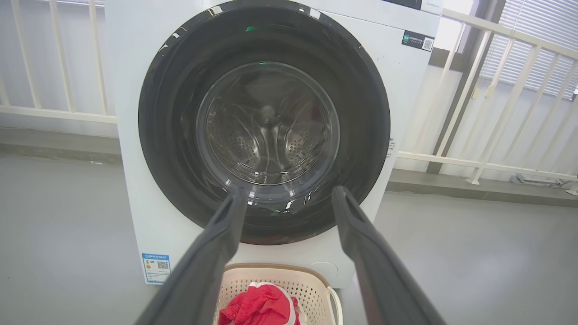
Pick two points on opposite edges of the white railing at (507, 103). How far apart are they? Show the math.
Real size ~ 89.4 cm
Endpoints: (487, 169), (529, 35)
Size in pixels = sqrt((529 - 487)**2 + (169 - 35)**2) = 140 px
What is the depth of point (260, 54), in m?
0.392
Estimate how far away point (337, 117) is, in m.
0.455
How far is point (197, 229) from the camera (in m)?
0.544
